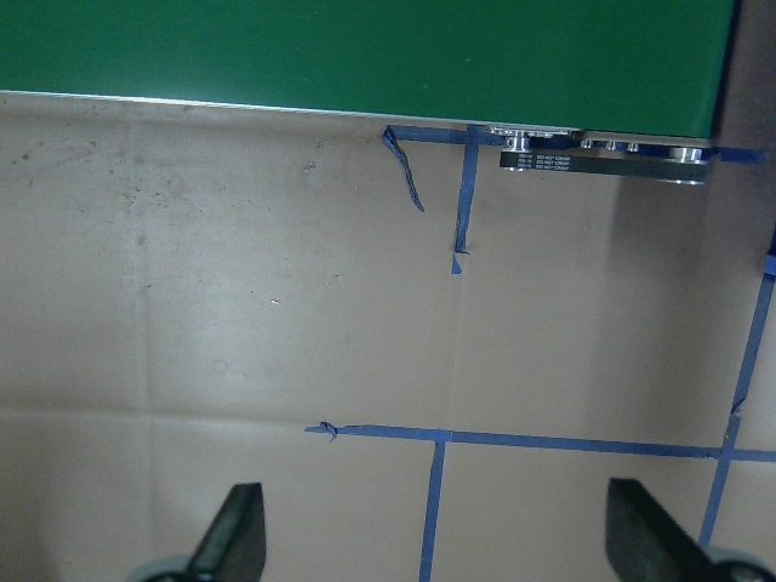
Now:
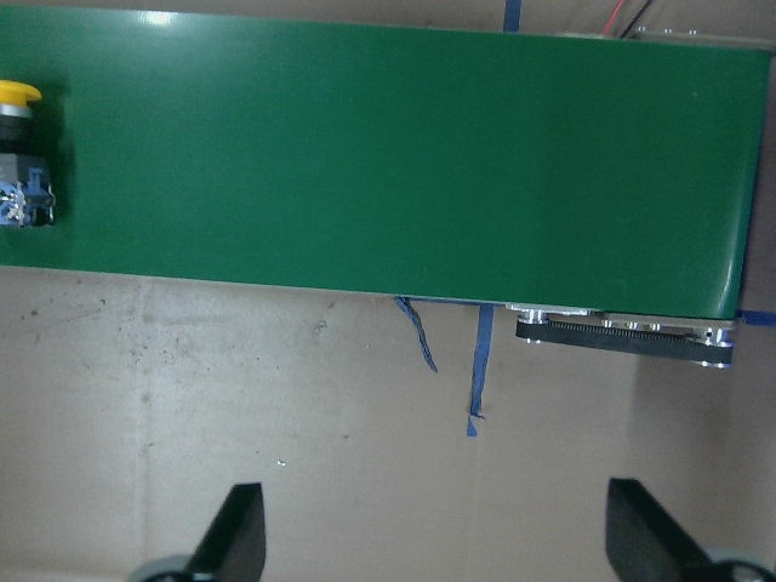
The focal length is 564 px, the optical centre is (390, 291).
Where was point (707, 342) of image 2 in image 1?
[682, 161]
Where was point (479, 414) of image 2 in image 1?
[464, 251]
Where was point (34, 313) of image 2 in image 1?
[25, 157]
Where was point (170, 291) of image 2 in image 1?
[159, 132]
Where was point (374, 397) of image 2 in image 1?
[362, 236]
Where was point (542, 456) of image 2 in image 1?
[523, 292]
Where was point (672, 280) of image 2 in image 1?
[651, 97]
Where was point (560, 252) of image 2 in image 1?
[544, 69]
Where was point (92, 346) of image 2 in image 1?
[85, 189]
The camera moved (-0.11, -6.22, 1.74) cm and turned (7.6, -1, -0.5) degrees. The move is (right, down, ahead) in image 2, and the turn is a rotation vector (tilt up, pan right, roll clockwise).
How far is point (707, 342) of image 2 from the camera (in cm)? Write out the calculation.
Match in image 1: (682, 161)
Lens distortion: small
Corrected for the turn = (682, 161) rotated by (-7.6, 1, 0.5) degrees = (689, 240)
Shift in y = 240 − 342 = -102 px
Pixels from centre = 240 − 291 = -51 px
Depth = (focal length × move down − pixels from centre × move ahead) / shift = (564 × (-6.22) − (-51) × 1.74) / (-102) = (-3508.08 − (-88.74)) / (-102) = -3419.34 / (-102) = 33.5 cm
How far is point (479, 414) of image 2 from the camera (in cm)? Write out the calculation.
Match in image 1: (464, 251)
Lens distortion: small
Corrected for the turn = (464, 251) rotated by (-7.6, 1, 0.5) degrees = (474, 327)
Shift in y = 327 − 414 = -87 px
Pixels from centre = 327 − 291 = 36 px
Depth = (focal length × move down − pixels from centre × move ahead) / shift = (564 × (-6.22) − 36 × 1.74) / (-87) = (-3508.08 − 62.64) / (-87) = -3570.72 / (-87) = 41.0 cm
